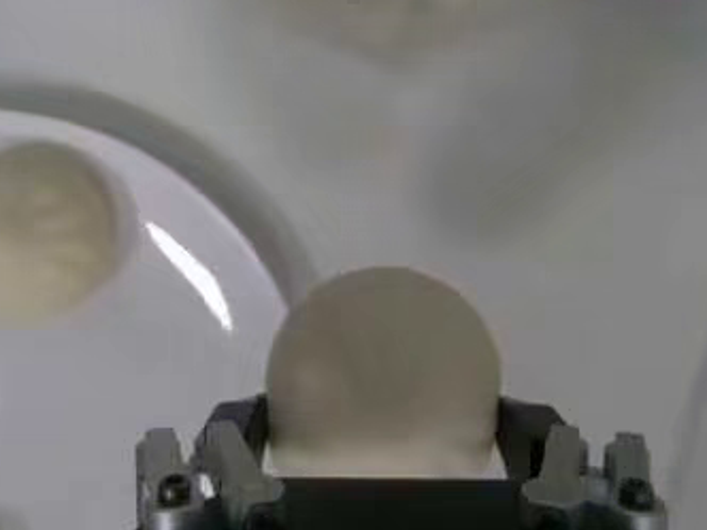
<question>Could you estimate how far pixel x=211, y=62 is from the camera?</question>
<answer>0.380 meters</answer>
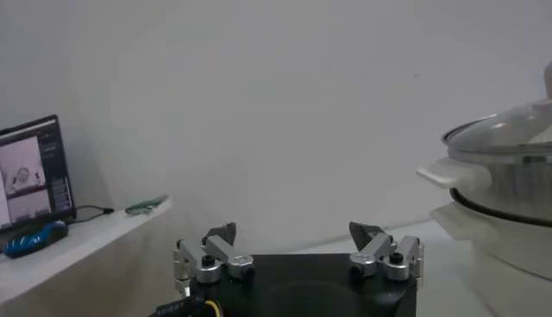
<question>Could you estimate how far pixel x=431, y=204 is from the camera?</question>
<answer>0.636 meters</answer>
